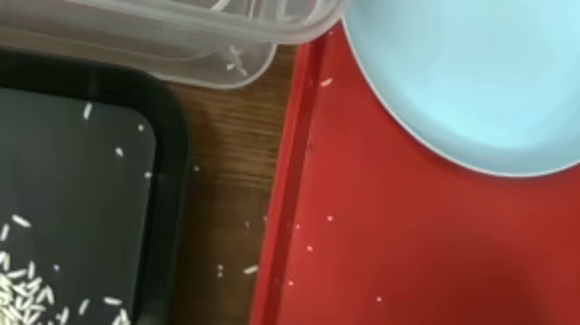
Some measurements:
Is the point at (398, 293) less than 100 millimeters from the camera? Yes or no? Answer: No
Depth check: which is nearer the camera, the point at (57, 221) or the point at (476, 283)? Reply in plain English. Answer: Pretty sure it's the point at (57, 221).
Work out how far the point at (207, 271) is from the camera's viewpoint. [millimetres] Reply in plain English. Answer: I'd say 283 millimeters.
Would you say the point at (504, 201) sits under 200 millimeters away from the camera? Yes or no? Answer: No
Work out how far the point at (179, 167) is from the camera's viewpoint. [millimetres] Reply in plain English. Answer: 270 millimeters.
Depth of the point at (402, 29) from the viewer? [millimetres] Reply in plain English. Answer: The point at (402, 29) sits about 301 millimeters away.
